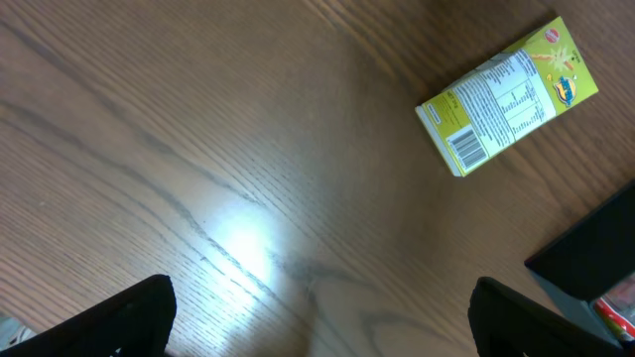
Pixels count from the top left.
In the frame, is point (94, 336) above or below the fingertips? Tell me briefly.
In the frame, point (94, 336) is below the fingertips.
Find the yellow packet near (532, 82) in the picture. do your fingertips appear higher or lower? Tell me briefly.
The fingertips are lower in the picture.
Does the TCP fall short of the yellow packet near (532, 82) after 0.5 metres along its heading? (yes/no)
no
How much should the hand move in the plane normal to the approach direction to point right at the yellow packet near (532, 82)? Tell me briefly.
Go 7.5 inches to the right and 0.9 inches up.
